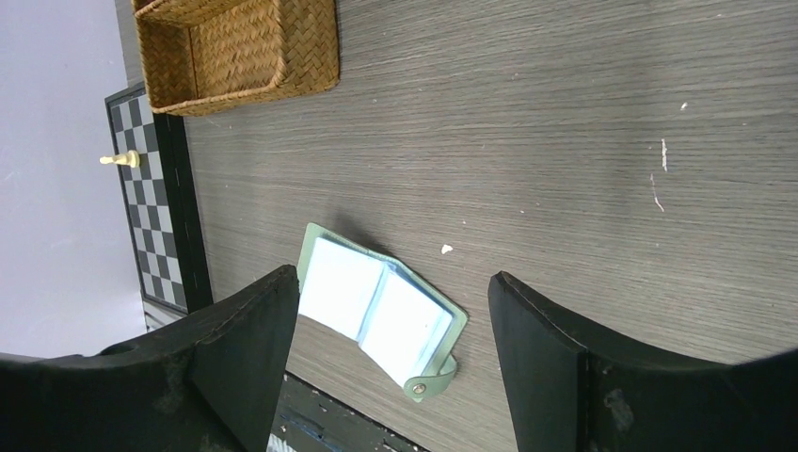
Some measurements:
From the fingertips, the distance to the woven brown tray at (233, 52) comes to 38.5 centimetres.
The side of the gripper that the sage-green folding card holder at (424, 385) is on is the right.
Counting only the direction the gripper points, the sage-green folding card holder is ahead of the jaw tips by 2.5 centimetres.
